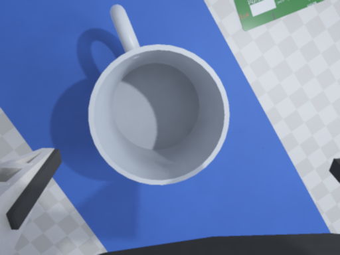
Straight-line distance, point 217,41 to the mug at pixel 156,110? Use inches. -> 3.3 inches
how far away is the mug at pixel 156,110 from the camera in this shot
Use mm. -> 241 millimetres
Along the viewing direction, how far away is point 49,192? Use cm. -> 25.0 centimetres
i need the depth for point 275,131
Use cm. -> 25.9 centimetres
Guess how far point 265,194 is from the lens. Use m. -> 0.267 metres
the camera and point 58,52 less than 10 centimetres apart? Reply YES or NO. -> NO
